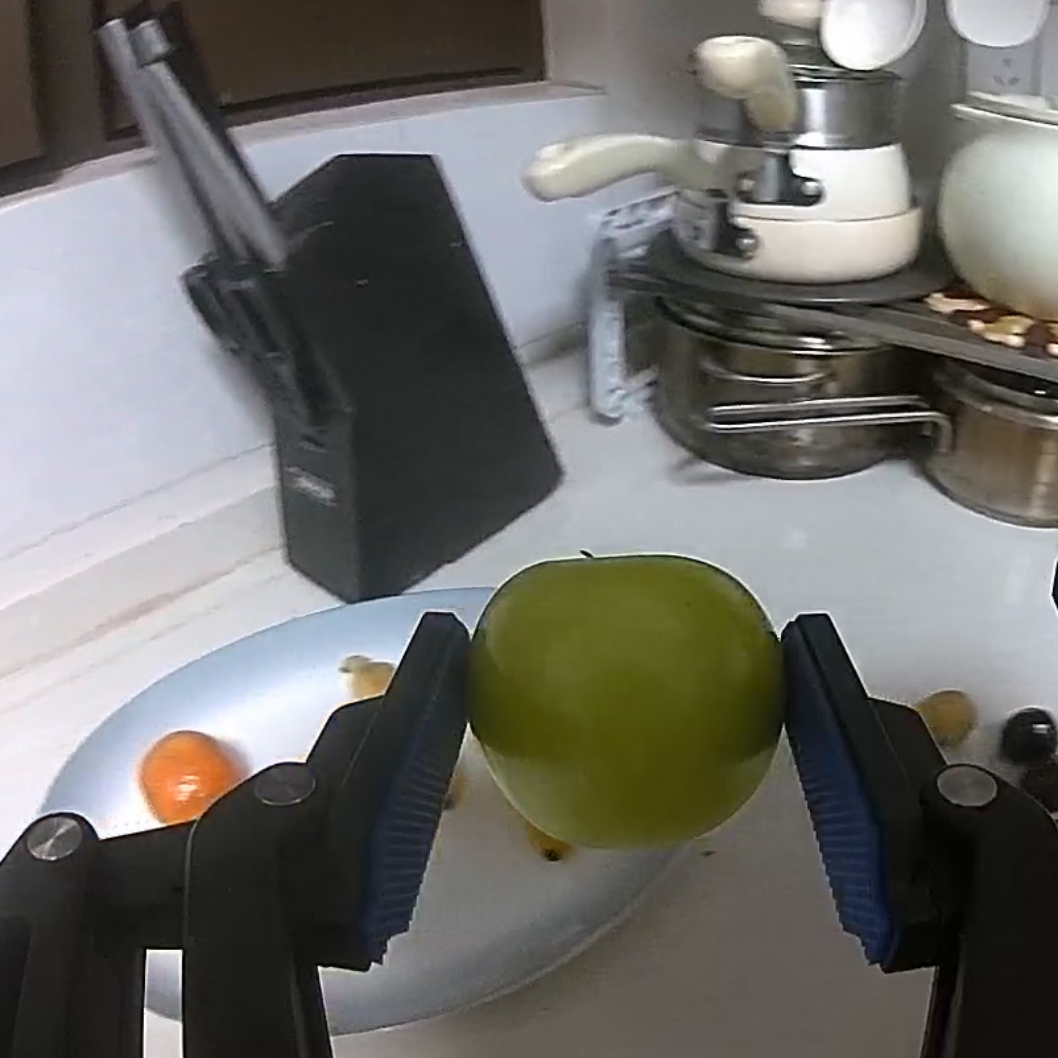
I'm wondering whether the green apple at (629, 676) is less wide than 80 mm.
Yes.
At what distance from the camera does the green apple at (629, 676) appear? Measure in mm.
Roughly 97 mm.
